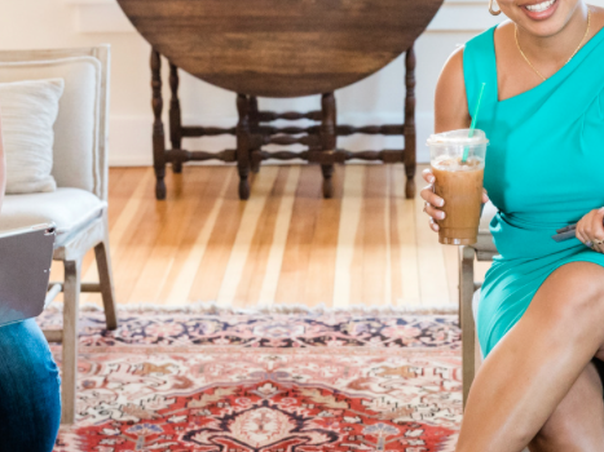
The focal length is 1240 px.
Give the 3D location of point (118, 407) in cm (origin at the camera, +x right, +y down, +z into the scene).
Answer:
(-39, 39, 271)

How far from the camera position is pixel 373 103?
4669 mm

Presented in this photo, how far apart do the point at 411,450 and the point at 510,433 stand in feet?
2.33

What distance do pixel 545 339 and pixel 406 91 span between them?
8.43 feet

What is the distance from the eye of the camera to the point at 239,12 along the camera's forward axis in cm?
403

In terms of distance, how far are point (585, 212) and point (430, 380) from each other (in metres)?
0.85

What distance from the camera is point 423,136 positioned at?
15.5 feet

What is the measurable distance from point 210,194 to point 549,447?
268cm

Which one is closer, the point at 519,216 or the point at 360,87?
the point at 519,216

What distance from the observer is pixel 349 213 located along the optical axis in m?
4.12

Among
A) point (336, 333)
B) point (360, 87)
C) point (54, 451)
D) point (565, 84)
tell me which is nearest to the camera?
point (565, 84)

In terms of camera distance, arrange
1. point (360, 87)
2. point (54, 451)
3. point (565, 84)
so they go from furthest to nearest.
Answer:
point (360, 87), point (54, 451), point (565, 84)

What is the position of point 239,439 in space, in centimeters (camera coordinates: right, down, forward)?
(-12, 43, 254)

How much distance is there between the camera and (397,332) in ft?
10.1

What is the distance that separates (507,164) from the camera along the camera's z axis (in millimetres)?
2095

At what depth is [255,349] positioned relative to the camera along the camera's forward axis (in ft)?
9.83

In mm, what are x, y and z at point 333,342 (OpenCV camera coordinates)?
(76, 284, 3020)

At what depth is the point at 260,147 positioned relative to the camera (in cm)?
445

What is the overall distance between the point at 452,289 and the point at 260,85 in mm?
1132

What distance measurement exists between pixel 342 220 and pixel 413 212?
251 mm

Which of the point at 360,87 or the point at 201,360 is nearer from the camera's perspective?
the point at 201,360

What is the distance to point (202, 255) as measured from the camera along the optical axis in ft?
12.3
